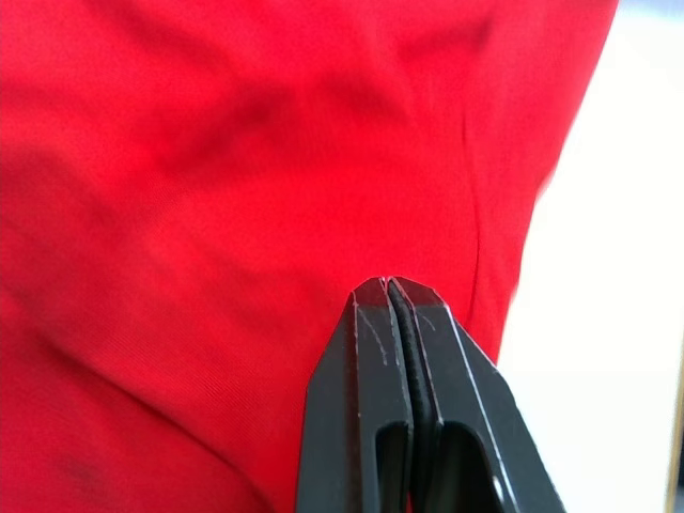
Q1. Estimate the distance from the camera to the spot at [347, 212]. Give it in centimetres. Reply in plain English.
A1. The spot at [347, 212] is at a depth of 11.2 centimeters.

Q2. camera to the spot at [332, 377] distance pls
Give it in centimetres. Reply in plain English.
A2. Along the camera's viewing axis, the spot at [332, 377] is 6.4 centimeters out.

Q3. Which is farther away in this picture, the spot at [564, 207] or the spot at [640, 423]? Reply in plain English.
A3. Of the spot at [564, 207] and the spot at [640, 423], the one with the larger depth is the spot at [564, 207].

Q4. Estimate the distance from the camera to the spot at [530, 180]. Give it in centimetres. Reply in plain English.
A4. Measured from the camera, the spot at [530, 180] is 13.3 centimeters away.

